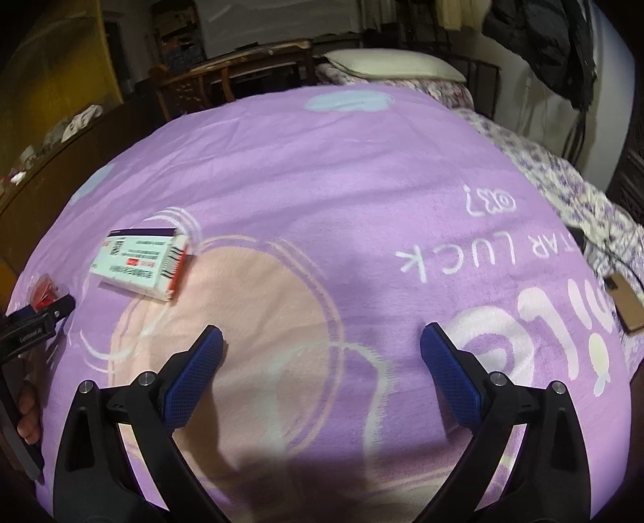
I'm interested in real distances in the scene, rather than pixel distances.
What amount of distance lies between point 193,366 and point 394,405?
83 millimetres

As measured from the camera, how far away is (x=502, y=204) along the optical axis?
162mm

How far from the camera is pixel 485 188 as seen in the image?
0.580ft

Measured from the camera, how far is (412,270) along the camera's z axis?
13.6cm

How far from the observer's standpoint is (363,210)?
17.0 cm

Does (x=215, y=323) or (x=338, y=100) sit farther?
(x=338, y=100)

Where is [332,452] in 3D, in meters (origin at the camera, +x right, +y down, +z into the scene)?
(0.004, 0.079, 0.077)

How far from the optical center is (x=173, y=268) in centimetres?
13.8

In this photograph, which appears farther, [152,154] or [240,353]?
[152,154]

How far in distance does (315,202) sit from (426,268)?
0.092 metres

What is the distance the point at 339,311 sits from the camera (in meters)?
0.124

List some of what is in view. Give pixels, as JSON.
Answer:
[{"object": "red cup", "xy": [44, 296]}]

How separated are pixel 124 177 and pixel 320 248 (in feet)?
1.329

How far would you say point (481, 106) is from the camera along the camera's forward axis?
1.174m

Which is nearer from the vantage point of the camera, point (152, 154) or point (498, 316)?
point (498, 316)

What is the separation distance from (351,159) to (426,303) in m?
0.152

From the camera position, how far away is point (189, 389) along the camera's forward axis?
0.073m

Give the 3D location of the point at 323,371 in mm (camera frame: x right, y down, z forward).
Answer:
(0, 50, 101)
